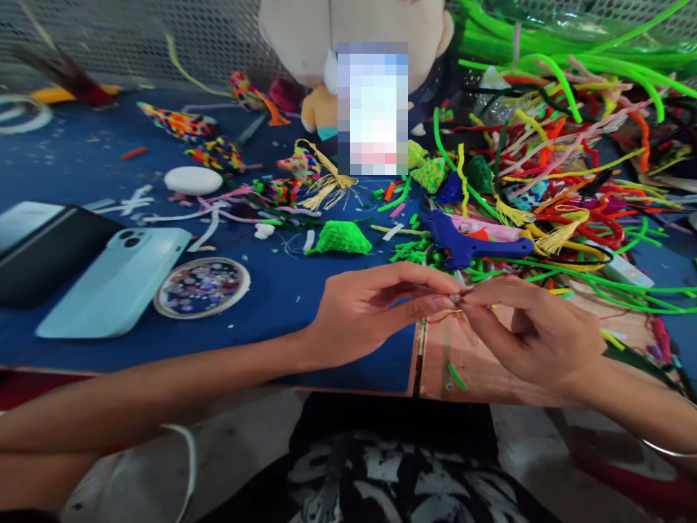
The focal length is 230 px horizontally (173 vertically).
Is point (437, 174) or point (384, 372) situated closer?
point (384, 372)

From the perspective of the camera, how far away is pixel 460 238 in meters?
0.24

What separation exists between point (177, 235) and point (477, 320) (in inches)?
13.69

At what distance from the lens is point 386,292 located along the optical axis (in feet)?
0.57

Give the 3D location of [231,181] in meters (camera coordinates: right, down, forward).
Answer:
(-0.155, -0.148, 0.388)

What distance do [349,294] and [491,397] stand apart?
19.4cm

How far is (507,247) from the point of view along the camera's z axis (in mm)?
222

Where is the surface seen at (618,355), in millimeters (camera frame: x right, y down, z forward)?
(270, 130, 169)

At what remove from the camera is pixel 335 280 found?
5.56 inches

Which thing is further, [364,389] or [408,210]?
[408,210]

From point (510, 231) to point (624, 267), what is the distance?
0.479ft

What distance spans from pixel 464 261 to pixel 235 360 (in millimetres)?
222

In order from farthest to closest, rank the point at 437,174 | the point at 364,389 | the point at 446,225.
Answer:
1. the point at 437,174
2. the point at 446,225
3. the point at 364,389

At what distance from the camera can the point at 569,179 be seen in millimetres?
246

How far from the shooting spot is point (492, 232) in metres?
0.27

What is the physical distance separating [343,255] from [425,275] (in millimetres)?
175

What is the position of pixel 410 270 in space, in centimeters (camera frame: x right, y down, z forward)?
(3.4, 0.7, 12.9)

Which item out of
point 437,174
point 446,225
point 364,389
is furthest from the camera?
point 437,174

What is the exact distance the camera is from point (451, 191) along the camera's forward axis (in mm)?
290

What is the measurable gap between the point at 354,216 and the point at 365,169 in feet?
0.50

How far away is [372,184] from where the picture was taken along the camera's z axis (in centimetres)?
35.2

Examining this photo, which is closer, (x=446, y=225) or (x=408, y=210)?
(x=446, y=225)

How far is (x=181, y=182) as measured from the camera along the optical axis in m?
0.38
